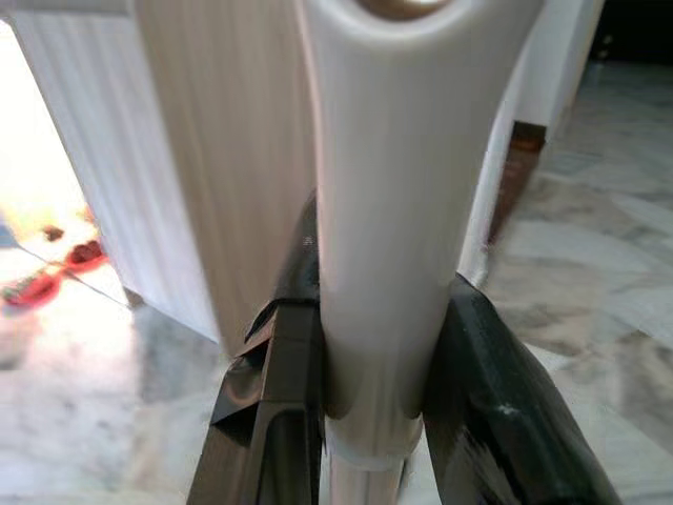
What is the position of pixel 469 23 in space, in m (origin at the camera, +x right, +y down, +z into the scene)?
(0.016, -0.029, 0.053)

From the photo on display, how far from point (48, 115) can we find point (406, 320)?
110.5cm

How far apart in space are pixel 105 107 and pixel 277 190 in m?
0.380

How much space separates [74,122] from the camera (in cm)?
86.8

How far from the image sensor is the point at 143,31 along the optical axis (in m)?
0.625

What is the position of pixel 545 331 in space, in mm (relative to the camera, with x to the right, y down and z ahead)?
(534, 210, 1127)

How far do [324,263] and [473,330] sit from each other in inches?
0.98

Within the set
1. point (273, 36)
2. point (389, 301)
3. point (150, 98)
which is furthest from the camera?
point (273, 36)

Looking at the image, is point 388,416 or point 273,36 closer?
point 388,416

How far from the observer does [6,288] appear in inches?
49.36

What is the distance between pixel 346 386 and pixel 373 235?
3.1 centimetres

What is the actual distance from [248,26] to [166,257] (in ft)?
1.651

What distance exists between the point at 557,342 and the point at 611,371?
0.129 metres

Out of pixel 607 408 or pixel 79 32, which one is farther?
pixel 607 408

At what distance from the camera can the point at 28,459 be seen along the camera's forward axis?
2.852 ft

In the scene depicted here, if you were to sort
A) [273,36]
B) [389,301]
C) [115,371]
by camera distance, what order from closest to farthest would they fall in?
[389,301] → [273,36] → [115,371]

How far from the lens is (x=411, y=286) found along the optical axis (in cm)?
6.1

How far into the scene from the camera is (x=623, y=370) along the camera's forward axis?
1.019m

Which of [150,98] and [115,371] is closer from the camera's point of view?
[150,98]

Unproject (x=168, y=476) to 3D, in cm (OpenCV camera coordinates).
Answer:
(-34.3, 44.1, 83.9)

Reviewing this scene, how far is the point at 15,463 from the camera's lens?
864 millimetres

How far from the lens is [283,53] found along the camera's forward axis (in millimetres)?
889

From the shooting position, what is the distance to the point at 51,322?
1.181 metres
